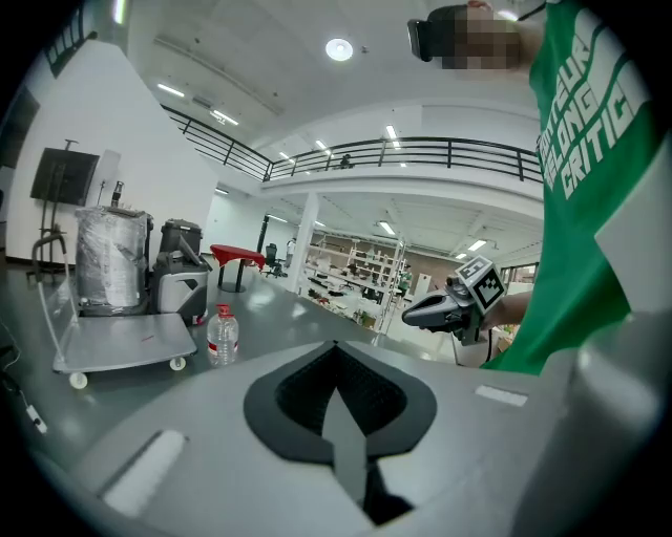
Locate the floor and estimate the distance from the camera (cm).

(263,312), 217 centimeters

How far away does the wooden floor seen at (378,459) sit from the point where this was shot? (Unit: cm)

I can't see the wooden floor here.

